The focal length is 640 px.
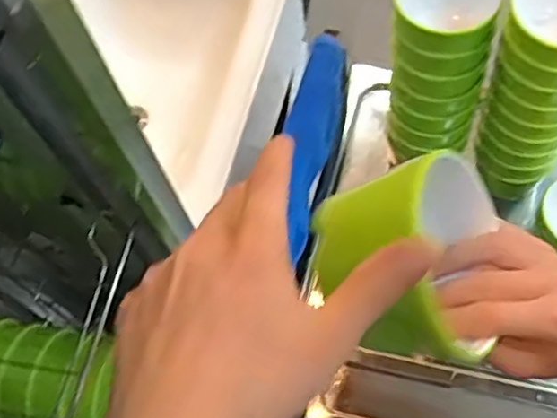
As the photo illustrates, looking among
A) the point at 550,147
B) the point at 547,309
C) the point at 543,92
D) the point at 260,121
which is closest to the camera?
the point at 547,309

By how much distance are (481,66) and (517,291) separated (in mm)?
379

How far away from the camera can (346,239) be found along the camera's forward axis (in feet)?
1.102

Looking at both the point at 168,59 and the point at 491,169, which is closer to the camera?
the point at 491,169

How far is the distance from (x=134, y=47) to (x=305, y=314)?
2.892 ft

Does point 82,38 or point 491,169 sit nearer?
point 82,38

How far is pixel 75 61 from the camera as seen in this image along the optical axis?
35.6 centimetres

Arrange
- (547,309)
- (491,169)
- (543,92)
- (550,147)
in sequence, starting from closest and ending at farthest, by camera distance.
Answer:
(547,309)
(543,92)
(550,147)
(491,169)

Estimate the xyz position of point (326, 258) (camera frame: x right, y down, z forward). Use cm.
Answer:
(2.6, 2.6, 33.7)

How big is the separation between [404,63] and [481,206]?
333mm

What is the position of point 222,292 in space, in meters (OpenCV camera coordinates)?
(-0.020, 0.032, 0.244)

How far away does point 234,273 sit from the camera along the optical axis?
0.251 meters

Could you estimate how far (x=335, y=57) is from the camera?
2.605 ft

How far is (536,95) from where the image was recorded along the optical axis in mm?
613

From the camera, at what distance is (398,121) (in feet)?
2.466

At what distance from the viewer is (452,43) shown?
1.988ft

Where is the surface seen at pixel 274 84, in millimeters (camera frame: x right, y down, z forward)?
(-5, -198, 1021)

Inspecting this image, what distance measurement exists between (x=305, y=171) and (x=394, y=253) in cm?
54.8

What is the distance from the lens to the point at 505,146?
0.719 metres

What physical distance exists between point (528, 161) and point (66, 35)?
55.8 centimetres

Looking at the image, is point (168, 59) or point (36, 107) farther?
point (168, 59)

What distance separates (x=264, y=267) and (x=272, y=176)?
54mm

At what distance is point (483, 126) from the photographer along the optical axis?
72.3 cm
